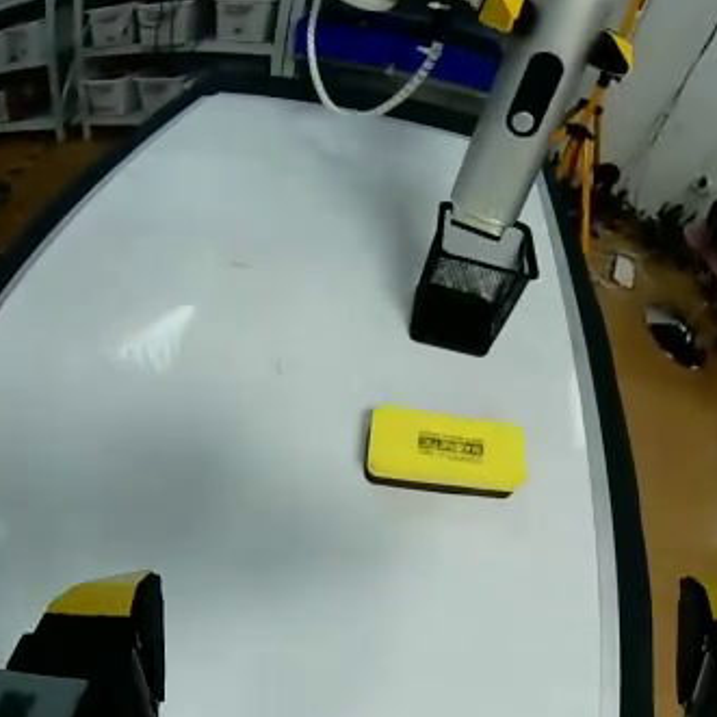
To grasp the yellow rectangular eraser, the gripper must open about five centimetres.
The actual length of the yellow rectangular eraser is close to eleven centimetres.
